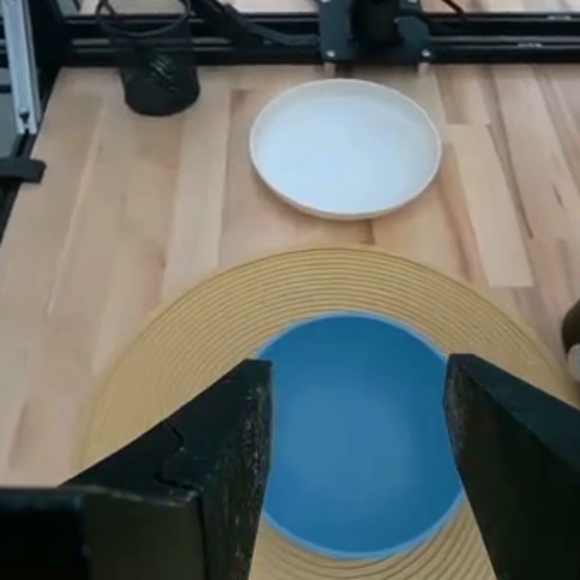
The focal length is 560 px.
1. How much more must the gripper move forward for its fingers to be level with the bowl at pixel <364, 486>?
19.1 centimeters.
